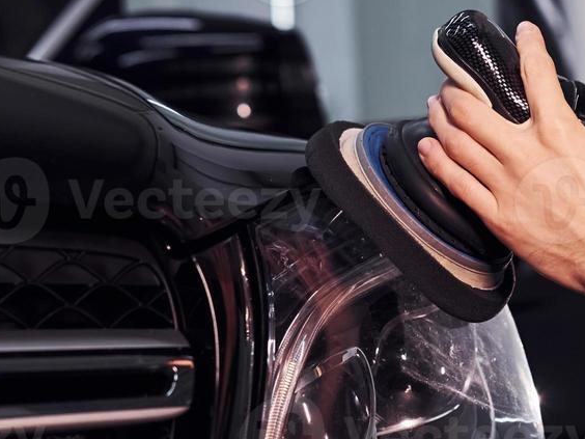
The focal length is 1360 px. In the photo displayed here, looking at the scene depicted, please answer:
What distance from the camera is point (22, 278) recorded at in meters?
0.84

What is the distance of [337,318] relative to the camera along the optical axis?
885 millimetres

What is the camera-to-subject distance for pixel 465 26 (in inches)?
36.6

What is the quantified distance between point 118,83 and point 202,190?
0.39 feet

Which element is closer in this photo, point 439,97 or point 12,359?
point 12,359

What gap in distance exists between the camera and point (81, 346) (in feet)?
2.72

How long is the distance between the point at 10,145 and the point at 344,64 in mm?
3863

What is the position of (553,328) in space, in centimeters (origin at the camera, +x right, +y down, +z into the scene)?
(32, 13, 165)

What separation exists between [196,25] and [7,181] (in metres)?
0.74

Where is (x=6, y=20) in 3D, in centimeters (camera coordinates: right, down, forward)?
(-60, -42, 293)

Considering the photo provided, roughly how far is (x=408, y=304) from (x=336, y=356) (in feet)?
0.24

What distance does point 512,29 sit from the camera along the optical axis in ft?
6.52

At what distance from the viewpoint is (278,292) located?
877 millimetres

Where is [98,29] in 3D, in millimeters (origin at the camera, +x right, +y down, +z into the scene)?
(-213, -208, 1516)

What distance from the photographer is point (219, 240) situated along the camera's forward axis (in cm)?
89

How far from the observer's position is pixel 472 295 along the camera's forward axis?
2.92 ft

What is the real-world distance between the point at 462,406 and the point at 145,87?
68cm

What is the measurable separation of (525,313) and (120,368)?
85cm

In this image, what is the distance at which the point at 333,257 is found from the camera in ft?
2.97
